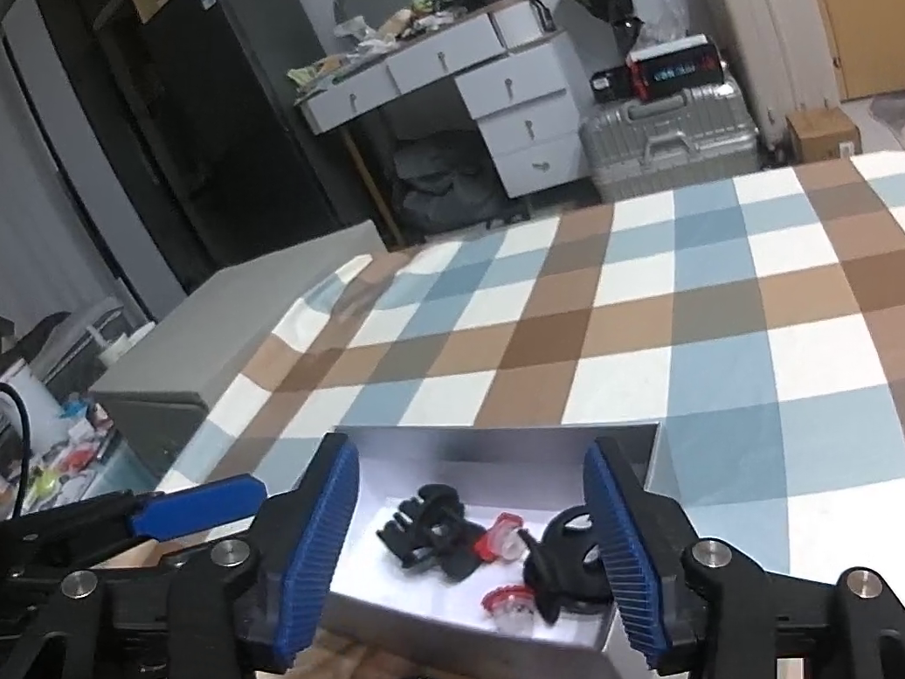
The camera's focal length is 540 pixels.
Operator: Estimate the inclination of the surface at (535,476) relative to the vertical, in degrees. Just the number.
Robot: 4
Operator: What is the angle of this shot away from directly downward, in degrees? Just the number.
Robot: 62
